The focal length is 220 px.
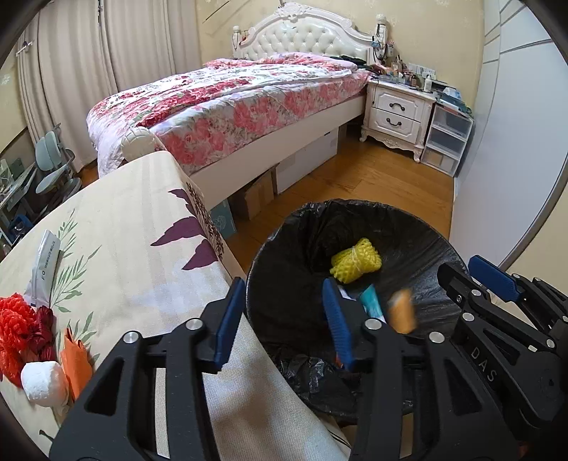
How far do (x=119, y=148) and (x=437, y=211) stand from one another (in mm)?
1506

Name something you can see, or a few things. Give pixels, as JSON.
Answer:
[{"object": "orange paper scrap", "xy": [76, 365]}, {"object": "white foam wad", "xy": [44, 383]}]

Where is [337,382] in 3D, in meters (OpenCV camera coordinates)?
(0.046, 0.133, 0.152)

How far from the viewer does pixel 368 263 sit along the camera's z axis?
0.970 feet

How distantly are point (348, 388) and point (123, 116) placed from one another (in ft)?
2.992

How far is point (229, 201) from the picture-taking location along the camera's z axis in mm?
1005

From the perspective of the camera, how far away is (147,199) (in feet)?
0.701

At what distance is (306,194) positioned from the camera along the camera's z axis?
1.203m

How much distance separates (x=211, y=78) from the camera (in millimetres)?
877

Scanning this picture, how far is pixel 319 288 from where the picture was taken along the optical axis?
0.978 ft

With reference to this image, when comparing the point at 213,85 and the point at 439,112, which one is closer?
the point at 213,85

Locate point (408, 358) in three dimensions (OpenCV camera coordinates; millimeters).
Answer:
(46, 49, 62)

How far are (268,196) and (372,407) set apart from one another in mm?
1102

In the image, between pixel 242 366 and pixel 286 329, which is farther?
pixel 286 329

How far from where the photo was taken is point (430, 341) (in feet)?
0.207

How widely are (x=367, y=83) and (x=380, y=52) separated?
47.7 centimetres

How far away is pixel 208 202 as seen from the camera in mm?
760

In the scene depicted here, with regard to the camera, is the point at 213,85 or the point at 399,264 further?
the point at 213,85
